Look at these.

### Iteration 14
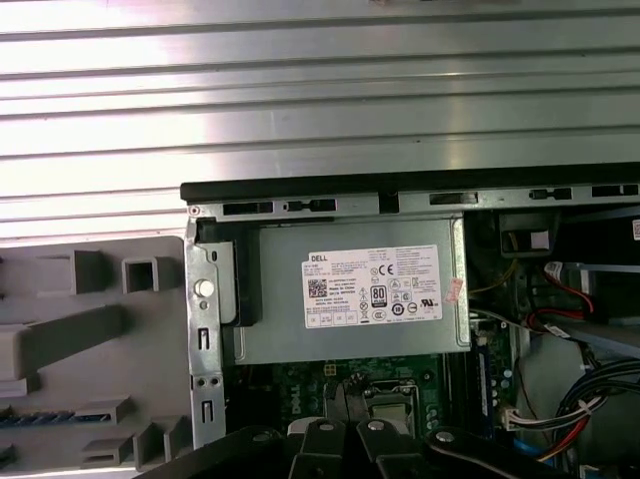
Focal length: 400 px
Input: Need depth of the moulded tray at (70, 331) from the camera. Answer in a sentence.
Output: Measured from the camera, the moulded tray at (70, 331) is 291 millimetres away.

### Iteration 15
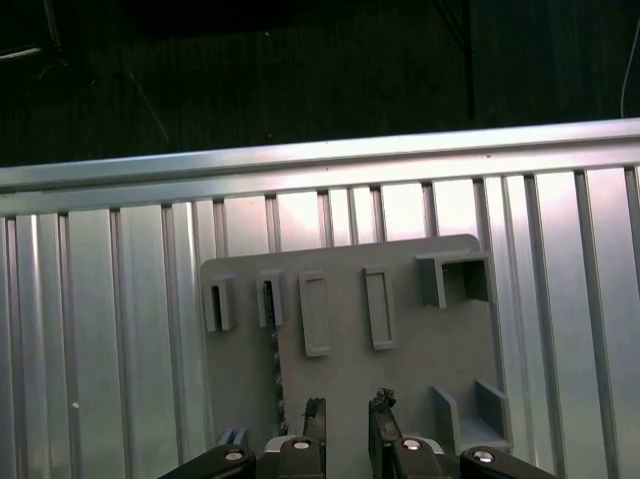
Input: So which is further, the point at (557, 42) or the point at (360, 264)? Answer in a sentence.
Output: Between the point at (557, 42) and the point at (360, 264), the object deeper in the scene is the point at (557, 42).
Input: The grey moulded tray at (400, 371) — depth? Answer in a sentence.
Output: The grey moulded tray at (400, 371) appears at a camera distance of 288 millimetres.
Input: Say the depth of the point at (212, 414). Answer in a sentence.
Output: From the look of it, the point at (212, 414) is 287 millimetres from the camera.
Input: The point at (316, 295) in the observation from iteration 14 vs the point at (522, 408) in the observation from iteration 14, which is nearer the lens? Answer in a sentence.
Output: Between the point at (522, 408) in the observation from iteration 14 and the point at (316, 295) in the observation from iteration 14, the nearer to the camera turns out to be the point at (316, 295) in the observation from iteration 14.
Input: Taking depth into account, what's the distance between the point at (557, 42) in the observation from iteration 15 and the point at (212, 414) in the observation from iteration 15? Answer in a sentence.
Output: The actual distance between the point at (557, 42) in the observation from iteration 15 and the point at (212, 414) in the observation from iteration 15 is close to 1383 millimetres.
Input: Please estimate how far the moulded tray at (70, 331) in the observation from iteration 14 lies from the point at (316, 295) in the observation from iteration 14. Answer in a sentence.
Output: The segment joining the moulded tray at (70, 331) in the observation from iteration 14 and the point at (316, 295) in the observation from iteration 14 has a length of 198 millimetres.
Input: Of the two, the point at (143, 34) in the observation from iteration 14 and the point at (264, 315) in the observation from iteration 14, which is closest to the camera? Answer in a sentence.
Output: Of the point at (143, 34) in the observation from iteration 14 and the point at (264, 315) in the observation from iteration 14, nearest the camera position is the point at (264, 315) in the observation from iteration 14.
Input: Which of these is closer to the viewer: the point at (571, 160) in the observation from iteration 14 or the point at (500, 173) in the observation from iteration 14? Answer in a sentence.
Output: Of the point at (571, 160) in the observation from iteration 14 and the point at (500, 173) in the observation from iteration 14, the lower depth value goes to the point at (500, 173) in the observation from iteration 14.
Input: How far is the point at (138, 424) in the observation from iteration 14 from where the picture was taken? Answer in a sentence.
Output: The picture puts the point at (138, 424) in the observation from iteration 14 at a depth of 366 millimetres.
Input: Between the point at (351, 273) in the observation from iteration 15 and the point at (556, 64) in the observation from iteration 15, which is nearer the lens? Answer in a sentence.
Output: Between the point at (556, 64) in the observation from iteration 15 and the point at (351, 273) in the observation from iteration 15, the one that comes first in depth is the point at (351, 273) in the observation from iteration 15.
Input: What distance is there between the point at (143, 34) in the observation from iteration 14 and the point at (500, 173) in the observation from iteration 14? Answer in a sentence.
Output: distance from the point at (143, 34) in the observation from iteration 14 to the point at (500, 173) in the observation from iteration 14 is roughly 361 millimetres
